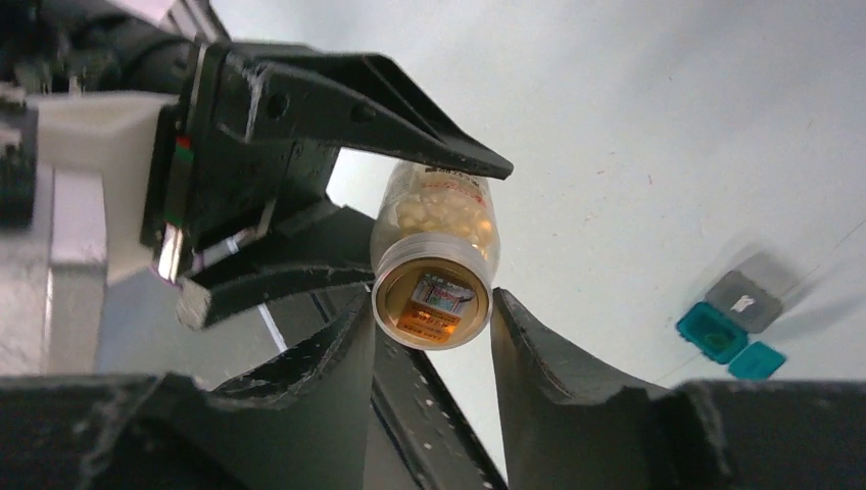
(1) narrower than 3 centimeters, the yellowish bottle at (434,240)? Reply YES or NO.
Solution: NO
